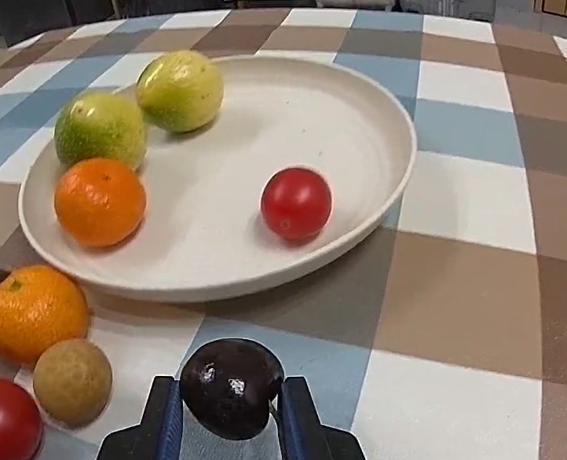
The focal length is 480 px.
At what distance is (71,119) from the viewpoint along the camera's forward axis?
0.696 ft

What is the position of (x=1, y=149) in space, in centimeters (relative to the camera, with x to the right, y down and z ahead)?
(-20.8, -6.5, 31.3)

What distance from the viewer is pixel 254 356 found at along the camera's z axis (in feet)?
0.39

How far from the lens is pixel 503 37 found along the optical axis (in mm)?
382

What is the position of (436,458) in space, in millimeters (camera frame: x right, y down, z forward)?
(50, 70, 135)

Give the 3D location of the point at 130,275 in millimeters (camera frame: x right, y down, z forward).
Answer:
(-65, 19, 199)

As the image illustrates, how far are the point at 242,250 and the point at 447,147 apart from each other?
0.13 m

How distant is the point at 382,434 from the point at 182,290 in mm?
82

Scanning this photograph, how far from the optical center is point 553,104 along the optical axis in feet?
0.95

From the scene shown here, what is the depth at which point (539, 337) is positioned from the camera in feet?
0.54

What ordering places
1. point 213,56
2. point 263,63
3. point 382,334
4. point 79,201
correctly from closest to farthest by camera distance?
point 382,334
point 79,201
point 263,63
point 213,56

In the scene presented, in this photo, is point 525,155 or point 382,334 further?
point 525,155

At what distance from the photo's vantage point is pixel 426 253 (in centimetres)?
19.9

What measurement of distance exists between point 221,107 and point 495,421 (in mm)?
236

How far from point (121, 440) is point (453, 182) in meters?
0.20

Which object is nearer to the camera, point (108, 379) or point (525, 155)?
point (108, 379)

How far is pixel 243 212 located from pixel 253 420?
126 mm

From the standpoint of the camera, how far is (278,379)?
0.12m

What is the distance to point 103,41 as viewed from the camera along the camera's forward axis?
458 mm

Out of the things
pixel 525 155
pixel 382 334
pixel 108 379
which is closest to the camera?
pixel 108 379

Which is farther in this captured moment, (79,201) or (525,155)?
(525,155)

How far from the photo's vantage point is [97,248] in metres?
0.21

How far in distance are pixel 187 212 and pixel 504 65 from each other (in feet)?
0.90
